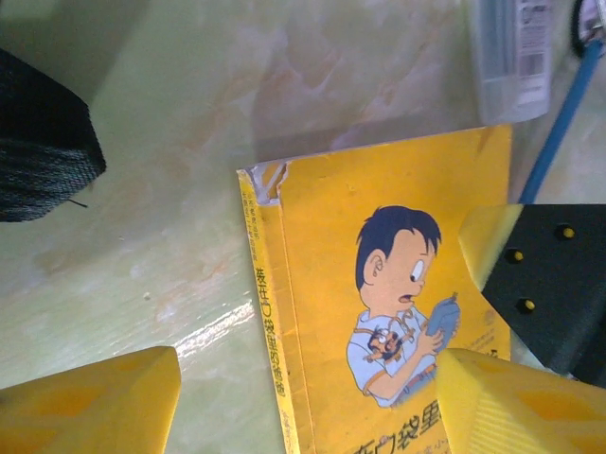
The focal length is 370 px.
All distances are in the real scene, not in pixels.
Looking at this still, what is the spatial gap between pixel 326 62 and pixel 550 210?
9.9cm

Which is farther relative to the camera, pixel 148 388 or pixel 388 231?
pixel 388 231

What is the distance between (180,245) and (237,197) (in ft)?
0.090

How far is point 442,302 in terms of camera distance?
188mm

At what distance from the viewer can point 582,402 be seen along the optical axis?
6.6cm

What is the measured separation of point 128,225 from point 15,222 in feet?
0.102

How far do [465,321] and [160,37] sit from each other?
192mm

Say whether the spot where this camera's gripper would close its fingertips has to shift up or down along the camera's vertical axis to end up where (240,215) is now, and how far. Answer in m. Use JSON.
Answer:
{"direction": "up", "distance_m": 0.034}

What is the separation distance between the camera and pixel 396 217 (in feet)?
0.536

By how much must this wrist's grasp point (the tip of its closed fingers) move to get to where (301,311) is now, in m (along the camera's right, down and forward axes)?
(-0.002, 0.004, 0.054)

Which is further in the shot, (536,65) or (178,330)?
(536,65)

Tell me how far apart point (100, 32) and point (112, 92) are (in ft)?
0.057

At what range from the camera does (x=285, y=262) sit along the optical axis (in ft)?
0.465

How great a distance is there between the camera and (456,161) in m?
0.175

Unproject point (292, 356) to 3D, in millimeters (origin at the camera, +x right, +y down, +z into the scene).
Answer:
(-4, 53, 151)

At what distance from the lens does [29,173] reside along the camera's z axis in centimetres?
9.7

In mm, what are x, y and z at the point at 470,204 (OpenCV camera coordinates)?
(83, -11, 184)

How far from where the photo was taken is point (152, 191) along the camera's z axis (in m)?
0.128

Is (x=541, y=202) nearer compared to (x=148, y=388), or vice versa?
(x=148, y=388)

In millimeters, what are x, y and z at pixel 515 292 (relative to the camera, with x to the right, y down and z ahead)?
(75, 23, 131)

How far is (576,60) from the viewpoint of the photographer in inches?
9.01

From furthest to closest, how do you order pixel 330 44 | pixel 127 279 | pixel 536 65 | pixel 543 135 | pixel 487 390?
1. pixel 543 135
2. pixel 536 65
3. pixel 330 44
4. pixel 127 279
5. pixel 487 390

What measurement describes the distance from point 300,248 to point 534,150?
0.567 feet

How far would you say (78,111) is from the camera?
0.106 metres

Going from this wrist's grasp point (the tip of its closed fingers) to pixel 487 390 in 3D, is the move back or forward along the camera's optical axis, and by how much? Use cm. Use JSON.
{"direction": "back", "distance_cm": 2.6}

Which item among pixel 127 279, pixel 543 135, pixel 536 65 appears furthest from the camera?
pixel 543 135

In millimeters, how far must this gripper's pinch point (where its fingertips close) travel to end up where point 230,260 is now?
61
